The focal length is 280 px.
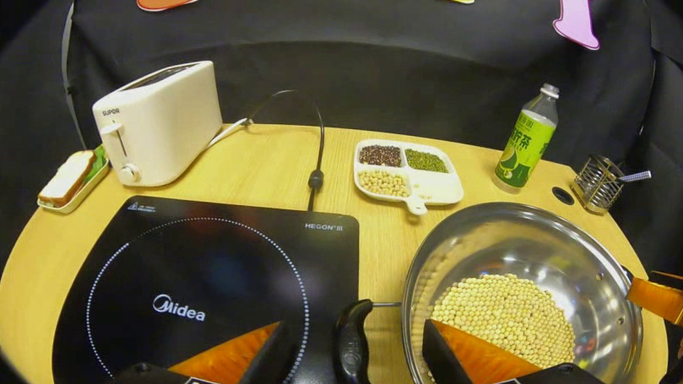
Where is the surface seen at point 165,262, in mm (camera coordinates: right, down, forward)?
(-149, 63, 184)

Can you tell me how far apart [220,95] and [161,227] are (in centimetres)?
43.9

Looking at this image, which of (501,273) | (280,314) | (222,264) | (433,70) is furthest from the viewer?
(433,70)

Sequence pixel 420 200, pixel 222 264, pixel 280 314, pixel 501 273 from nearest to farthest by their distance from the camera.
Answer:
pixel 280 314 < pixel 222 264 < pixel 501 273 < pixel 420 200

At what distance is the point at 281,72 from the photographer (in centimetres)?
51.6

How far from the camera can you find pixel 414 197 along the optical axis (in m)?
0.316

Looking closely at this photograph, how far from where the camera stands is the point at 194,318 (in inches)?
5.78

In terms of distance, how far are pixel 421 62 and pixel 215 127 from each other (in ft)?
1.449

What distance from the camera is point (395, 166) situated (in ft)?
1.252

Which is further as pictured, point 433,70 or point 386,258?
point 433,70

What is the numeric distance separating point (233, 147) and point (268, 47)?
10.31 inches

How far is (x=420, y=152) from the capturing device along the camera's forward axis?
421mm

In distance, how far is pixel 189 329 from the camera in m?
0.139

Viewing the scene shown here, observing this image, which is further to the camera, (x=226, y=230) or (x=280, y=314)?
(x=226, y=230)

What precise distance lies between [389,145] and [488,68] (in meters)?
0.342

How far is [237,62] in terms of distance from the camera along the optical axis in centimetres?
49.4

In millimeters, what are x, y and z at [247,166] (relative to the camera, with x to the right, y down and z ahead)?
(-140, -44, 386)

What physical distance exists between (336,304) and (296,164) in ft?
0.874

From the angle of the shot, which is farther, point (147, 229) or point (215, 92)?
point (215, 92)

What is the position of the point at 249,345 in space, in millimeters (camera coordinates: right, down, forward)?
(-47, 83, 106)

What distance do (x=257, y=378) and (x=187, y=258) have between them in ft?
0.476

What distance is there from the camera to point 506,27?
40.8 cm

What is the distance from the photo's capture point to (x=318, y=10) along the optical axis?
1.418 feet
